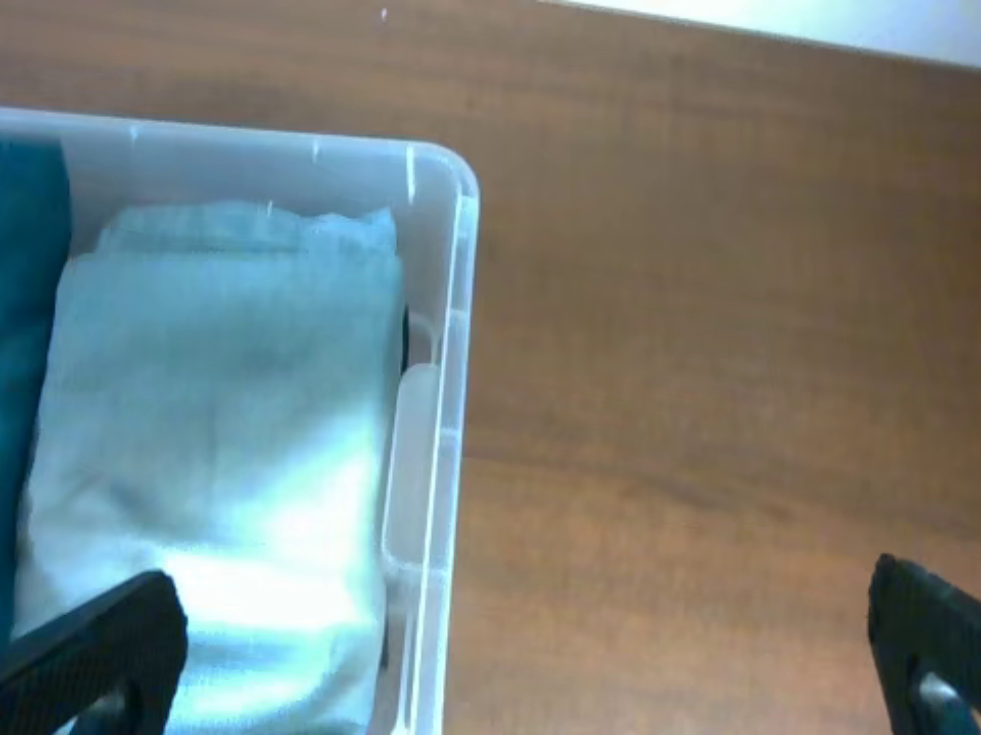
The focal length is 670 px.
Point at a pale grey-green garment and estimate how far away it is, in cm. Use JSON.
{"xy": [227, 348], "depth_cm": 27.5}
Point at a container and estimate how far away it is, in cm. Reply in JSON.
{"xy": [142, 162], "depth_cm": 30.6}
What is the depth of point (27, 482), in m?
0.254
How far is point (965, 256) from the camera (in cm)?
48.8
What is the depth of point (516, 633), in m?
0.347
